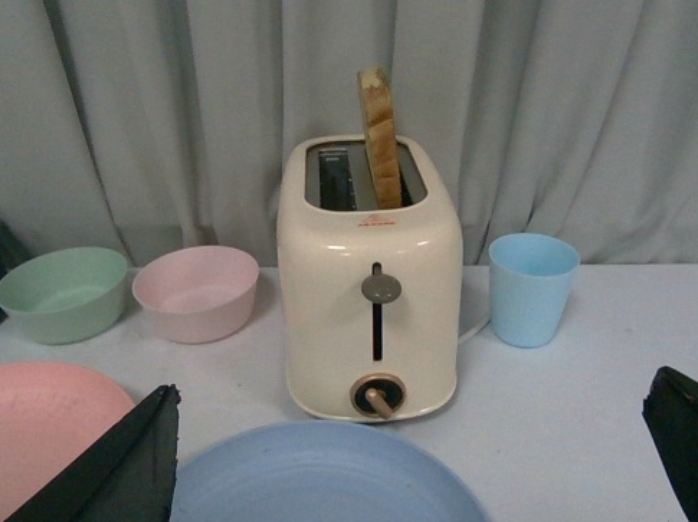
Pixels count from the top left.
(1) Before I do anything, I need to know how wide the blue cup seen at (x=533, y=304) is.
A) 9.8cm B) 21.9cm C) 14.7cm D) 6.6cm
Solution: D
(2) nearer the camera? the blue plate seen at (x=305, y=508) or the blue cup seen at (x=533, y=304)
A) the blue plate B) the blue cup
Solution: A
